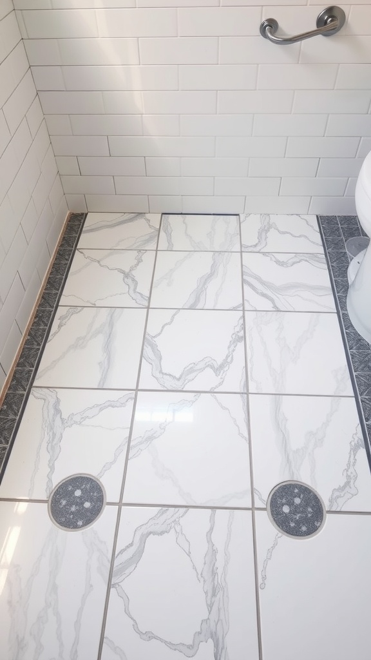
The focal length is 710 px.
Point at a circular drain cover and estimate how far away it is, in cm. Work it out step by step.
Location: (295, 510)
Edges: (271, 490), (319, 529)
Span in pixels = √((319 - 271)² + (529 - 490)²) = 62 px
Real span ≈ 11.5 cm
Depth = focal length × real span / span in pixels = 710 × 11.5 / 62 = 131.7 cm
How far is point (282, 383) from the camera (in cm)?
150.0
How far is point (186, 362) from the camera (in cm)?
154.3
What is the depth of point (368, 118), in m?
1.678
